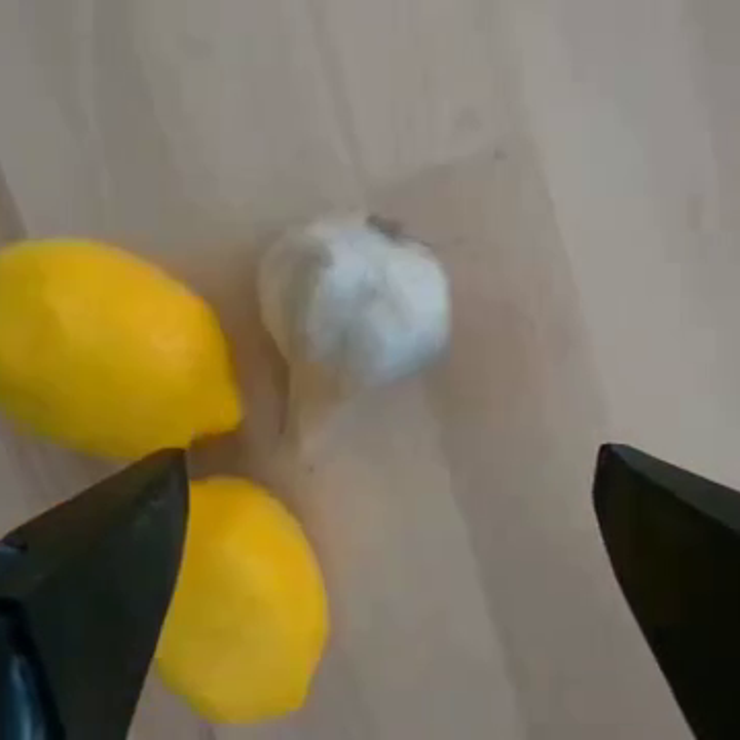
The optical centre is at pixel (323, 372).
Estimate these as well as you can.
Prompt: How is the yellow lemon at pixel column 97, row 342 positioned relative to the gripper's fingertips? Answer with x, y, z in cm, where the camera axes are x right, y up, z backward.
Response: [-6.1, 2.4, -4.1]

Prompt: How would the fingertips need to move, in cm along the camera axes x right, y up, z backward, to reach the garlic bulb? Give x, y, z.
Response: [-0.4, 3.8, -3.9]

